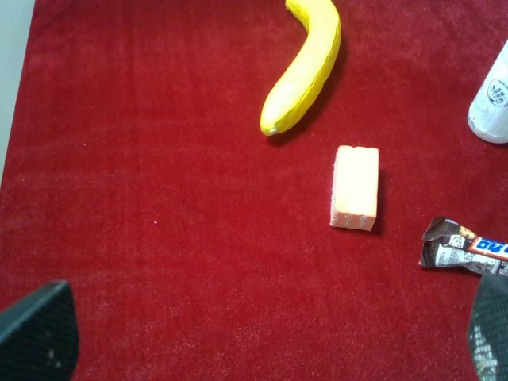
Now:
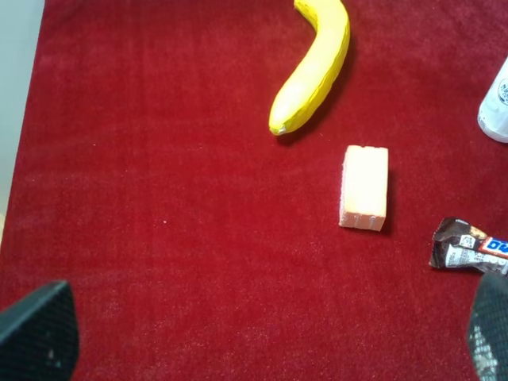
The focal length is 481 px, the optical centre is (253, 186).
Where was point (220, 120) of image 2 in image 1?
[211, 120]
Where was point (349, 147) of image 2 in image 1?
[340, 147]
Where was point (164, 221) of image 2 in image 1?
[155, 222]
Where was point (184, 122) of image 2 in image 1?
[175, 122]
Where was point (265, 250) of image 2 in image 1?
[256, 250]
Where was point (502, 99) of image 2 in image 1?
[491, 100]
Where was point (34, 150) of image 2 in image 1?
[24, 150]
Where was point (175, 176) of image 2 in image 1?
[165, 176]
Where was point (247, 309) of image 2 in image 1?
[238, 310]
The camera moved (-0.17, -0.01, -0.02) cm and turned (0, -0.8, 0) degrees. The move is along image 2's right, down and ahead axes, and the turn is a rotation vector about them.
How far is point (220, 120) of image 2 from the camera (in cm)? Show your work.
Same point in image 1: (211, 120)
Lens distortion: small
Corrected for the turn = (211, 120) rotated by (0, 0.8, 0) degrees = (218, 120)
Shift in x = 218 - 220 = -2 px, too small to triangulate
Depth ≈ 44.8 cm
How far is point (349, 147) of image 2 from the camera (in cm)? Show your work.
Same point in image 1: (340, 147)
Lens distortion: small
Corrected for the turn = (340, 147) rotated by (0, 0.8, 0) degrees = (347, 147)
Shift in x = 347 - 349 = -2 px, too small to triangulate
Depth ≈ 39.5 cm
